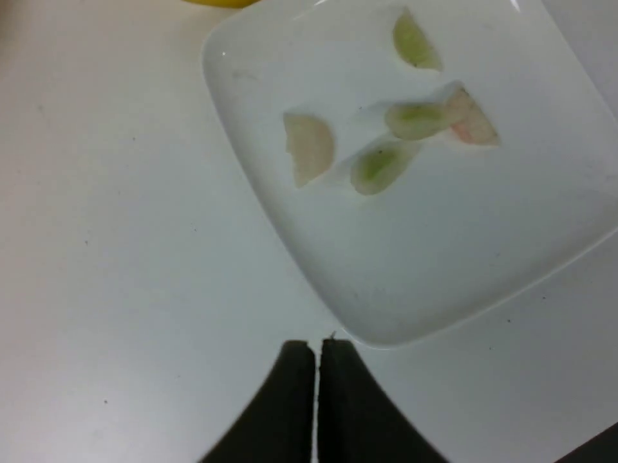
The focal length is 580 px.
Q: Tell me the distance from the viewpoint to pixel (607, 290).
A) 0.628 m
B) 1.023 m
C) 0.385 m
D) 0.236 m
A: C
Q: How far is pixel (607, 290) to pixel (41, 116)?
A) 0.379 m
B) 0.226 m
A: A
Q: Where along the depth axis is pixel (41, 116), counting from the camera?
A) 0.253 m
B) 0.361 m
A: B
